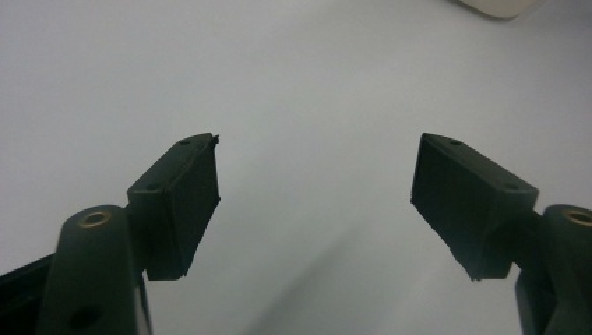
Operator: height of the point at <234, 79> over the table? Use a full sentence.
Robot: Relative to the table, the height of the point at <234, 79> is 0.0 inches.
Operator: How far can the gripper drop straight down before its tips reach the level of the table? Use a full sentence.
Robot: To bring its tips level with the table, the hand must descend 2.6 inches.
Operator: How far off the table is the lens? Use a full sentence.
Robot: The camera is 6.1 inches above the table.
